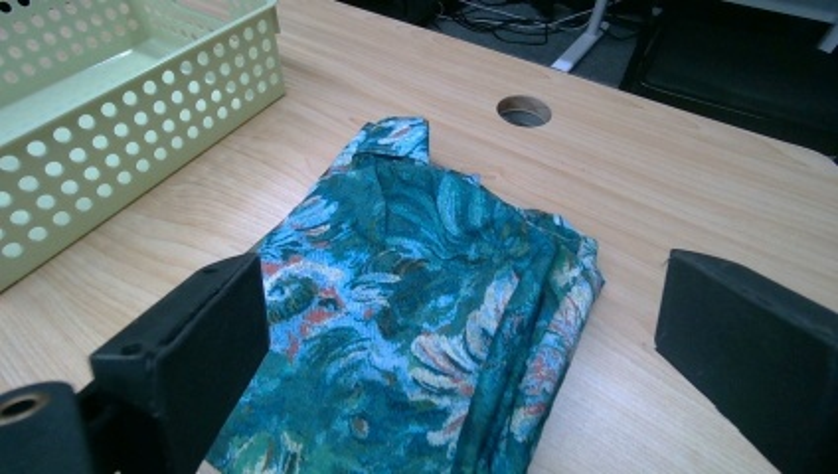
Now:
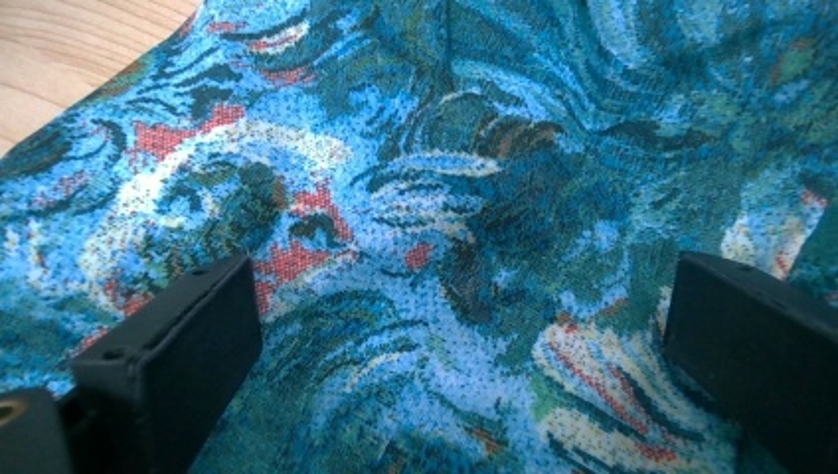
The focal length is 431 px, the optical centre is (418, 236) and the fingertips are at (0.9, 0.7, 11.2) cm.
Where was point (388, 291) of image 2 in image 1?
[356, 327]
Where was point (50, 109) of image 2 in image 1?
[209, 256]
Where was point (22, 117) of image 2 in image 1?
[199, 260]
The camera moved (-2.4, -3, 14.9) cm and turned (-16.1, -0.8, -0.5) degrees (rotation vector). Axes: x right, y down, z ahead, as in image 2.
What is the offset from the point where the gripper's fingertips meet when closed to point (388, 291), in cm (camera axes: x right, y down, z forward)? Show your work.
In image 1: (356, 327)
Lens distortion: small
Corrected for the turn = (356, 327) rotated by (16.1, 0.8, 0.5) degrees = (363, 204)
Shift in y = 204 - 291 = -87 px
Pixels from centre = 204 - 236 = -32 px
Depth = (focal length * move down - pixels from centre * move ahead) / shift = (431 * (-3) - (-32) * 14.9) / (-87) = (-1293 - (-476.8)) / (-87) = -816.2 / (-87) = 9.4 cm
Right of the camera = (x - centre x) * depth / focal length = (388 - 418) * 9.4 / 431 = -0.7 cm
Down from the camera = (y - centre y) * depth / focal length = (291 - 236) * 9.4 / 431 = 1.2 cm
Offset = (right, down, depth) - fingertips = (-0.7, 1.2, 9.4) - (0.9, 0.7, 11.2) = (-1.6, 0.5, -1.8) cm
Is that point where the fingertips would close? yes
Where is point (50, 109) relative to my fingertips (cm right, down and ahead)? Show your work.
In image 1: (209, 256)
Lens distortion: small
Corrected for the turn = (209, 256) rotated by (16.1, 0.8, 0.5) degrees = (211, 131)
Shift in x = 211 - 50 = 161 px
Pixels from centre = 211 - 418 = -207 px
Depth = (focal length * move right - pixels from centre * move ahead) / shift = (431 * (-2.4) - (-207) * 14.9) / 161 = (-1034.4 - (-3084.3)) / 161 = 2049.9 / 161 = 12.7 cm
Right of the camera = (x - centre x) * depth / focal length = (50 - 418) * 12.7 / 431 = -10.8 cm
Down from the camera = (y - centre y) * depth / focal length = (109 - 236) * 12.7 / 431 = -3.7 cm
Offset = (right, down, depth) - fingertips = (-10.8, -3.7, 12.7) - (0.9, 0.7, 11.2) = (-11.7, -4.4, 1.5) cm
Is that point where the fingertips would close? no
